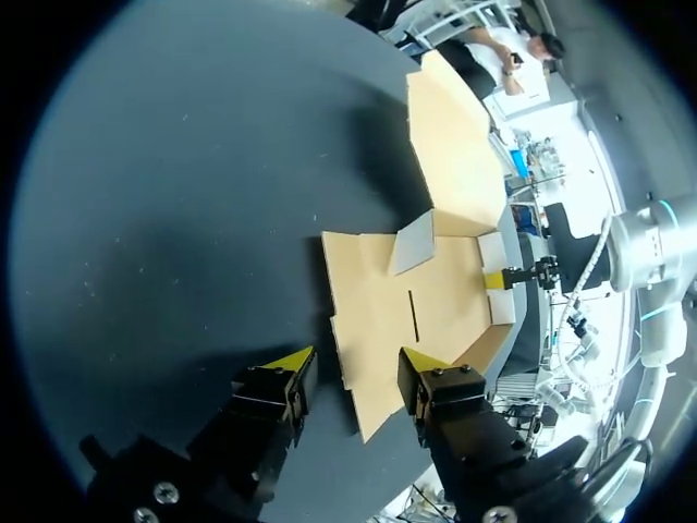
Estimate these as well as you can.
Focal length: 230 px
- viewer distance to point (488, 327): 11.7 inches
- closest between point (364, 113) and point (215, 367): Point (215, 367)
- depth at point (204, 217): 3.8 inches
